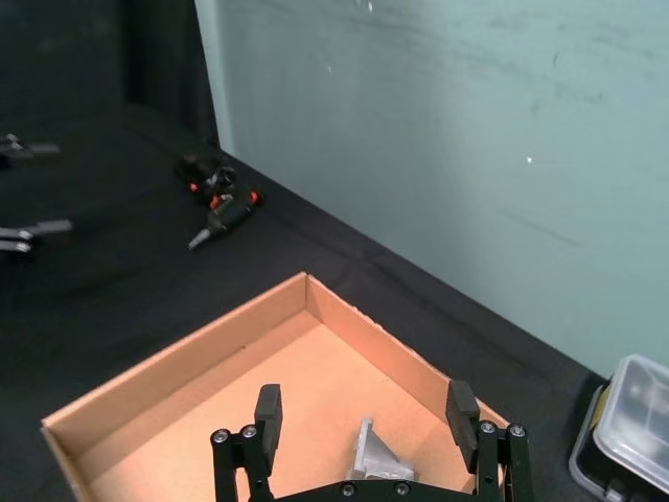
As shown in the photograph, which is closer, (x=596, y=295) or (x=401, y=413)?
(x=401, y=413)

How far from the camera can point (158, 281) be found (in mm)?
379

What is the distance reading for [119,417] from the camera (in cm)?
26.3

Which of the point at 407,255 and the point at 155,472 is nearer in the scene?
the point at 155,472

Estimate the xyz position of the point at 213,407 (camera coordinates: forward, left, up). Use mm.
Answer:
(286, 84, -109)

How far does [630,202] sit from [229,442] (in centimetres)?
55.4

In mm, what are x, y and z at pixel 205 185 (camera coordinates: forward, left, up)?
(455, 142, 73)

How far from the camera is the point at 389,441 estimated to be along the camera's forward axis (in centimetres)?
27.9

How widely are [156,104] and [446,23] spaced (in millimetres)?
604

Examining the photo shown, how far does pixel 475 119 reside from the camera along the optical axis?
596 millimetres

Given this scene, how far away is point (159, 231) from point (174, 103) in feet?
1.881

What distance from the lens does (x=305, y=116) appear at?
0.852 metres

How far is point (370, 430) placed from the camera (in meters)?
0.251

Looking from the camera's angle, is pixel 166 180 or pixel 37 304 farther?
pixel 166 180

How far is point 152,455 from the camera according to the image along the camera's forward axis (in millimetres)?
257

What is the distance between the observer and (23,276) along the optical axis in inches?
14.43

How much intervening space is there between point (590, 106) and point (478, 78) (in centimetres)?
14.9

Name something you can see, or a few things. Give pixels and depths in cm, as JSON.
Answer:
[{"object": "angle iron", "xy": [375, 456], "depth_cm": 25.3}]
